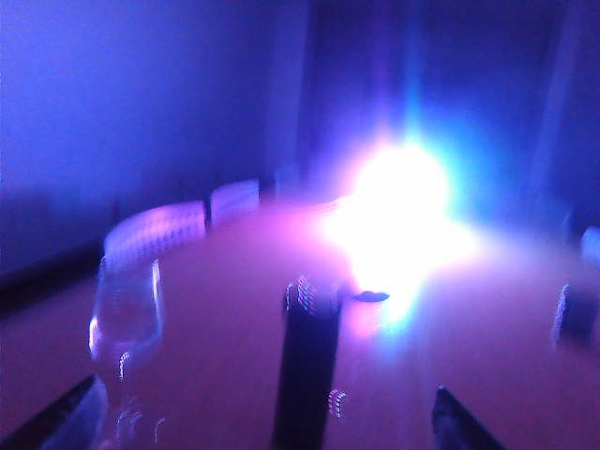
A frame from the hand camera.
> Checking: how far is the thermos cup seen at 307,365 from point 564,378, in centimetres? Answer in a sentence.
Point 564,378 lies at a distance from the thermos cup seen at 307,365 of about 51 cm.
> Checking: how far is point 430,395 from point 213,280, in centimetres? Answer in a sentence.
Point 213,280 lies at a distance from point 430,395 of about 55 cm.
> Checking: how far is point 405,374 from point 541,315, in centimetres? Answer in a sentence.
Point 541,315 lies at a distance from point 405,374 of about 45 cm.
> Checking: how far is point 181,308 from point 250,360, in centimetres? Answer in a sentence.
Point 250,360 lies at a distance from point 181,308 of about 22 cm.
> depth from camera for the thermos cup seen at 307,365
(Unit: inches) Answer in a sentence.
Along the camera's viewing axis, the thermos cup seen at 307,365 is 19 in out.
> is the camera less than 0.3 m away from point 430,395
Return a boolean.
false
